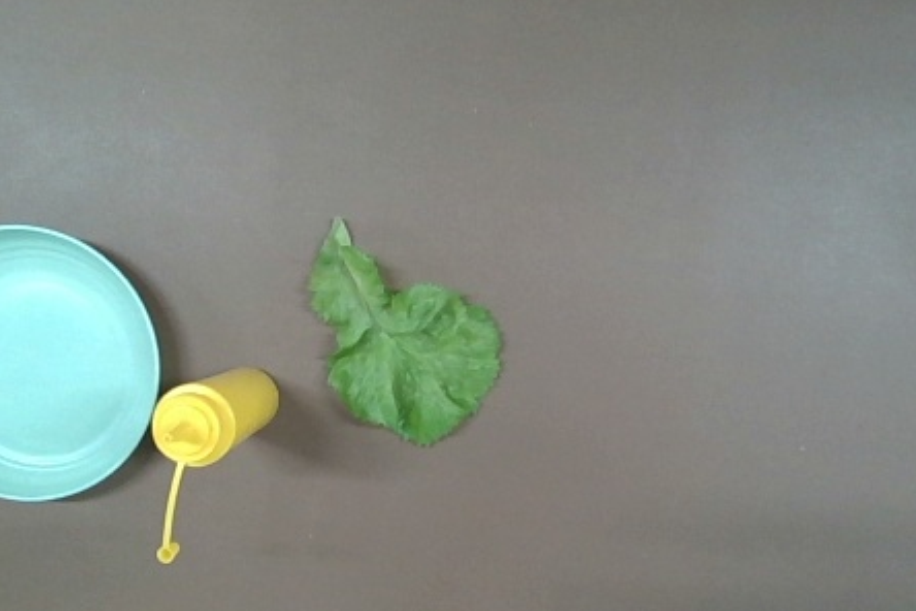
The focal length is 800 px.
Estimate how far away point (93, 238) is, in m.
0.580
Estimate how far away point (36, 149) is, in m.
0.574
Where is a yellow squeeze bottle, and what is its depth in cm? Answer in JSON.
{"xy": [213, 413], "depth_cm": 44.1}
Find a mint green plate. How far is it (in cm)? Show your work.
Position in the image: (21, 337)
Edge pixels: (22, 226), (22, 500)
Apparent size = 500 - 226 = 274 px
Actual size ≈ 19.7 cm
Distance = focal length * actual size / apparent size = 800 * 19.7 / 274 = 57.5 cm
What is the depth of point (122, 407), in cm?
58.3
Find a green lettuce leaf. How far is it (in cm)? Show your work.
Position in the image: (415, 362)
Edge pixels: (311, 294), (481, 400)
Apparent size = sqrt((481 - 311)^2 + (400 - 294)^2) = 200 px
Actual size ≈ 14.4 cm
Distance = focal length * actual size / apparent size = 800 * 14.4 / 200 = 57.6 cm
